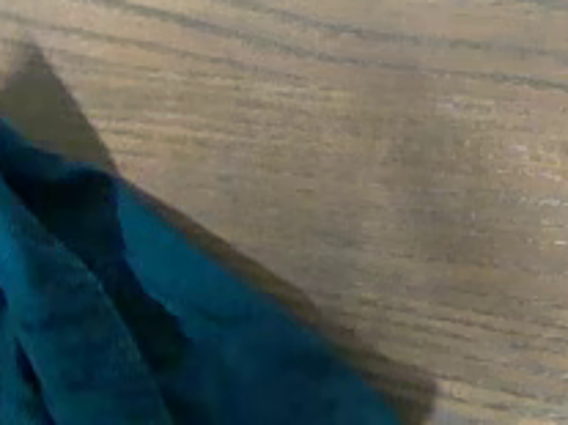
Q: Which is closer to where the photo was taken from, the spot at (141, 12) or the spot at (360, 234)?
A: The spot at (360, 234)
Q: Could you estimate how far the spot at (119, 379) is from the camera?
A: About 325 mm
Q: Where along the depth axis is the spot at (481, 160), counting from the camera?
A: About 316 mm
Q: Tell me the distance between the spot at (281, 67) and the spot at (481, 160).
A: About 92 mm
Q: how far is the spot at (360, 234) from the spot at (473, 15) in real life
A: About 93 mm
